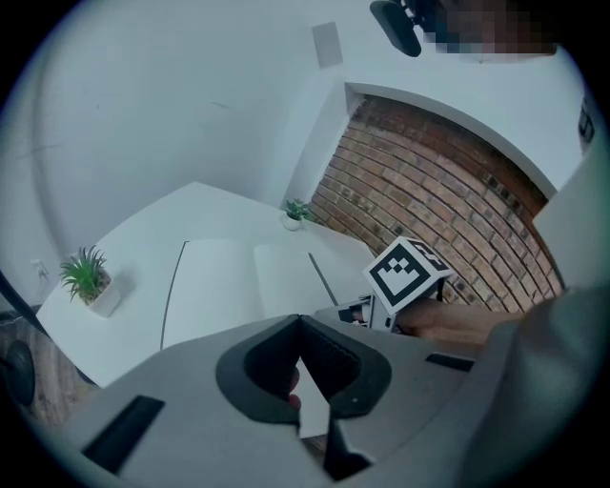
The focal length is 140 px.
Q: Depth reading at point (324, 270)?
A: 37 cm.
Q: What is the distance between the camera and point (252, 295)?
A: 23 cm.
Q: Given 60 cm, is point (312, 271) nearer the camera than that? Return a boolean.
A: True
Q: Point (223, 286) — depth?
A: 21 cm.
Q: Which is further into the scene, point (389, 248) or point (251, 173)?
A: Point (251, 173).
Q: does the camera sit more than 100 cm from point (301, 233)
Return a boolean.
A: False
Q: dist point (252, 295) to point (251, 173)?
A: 65 cm.
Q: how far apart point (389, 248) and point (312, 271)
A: 22 cm.
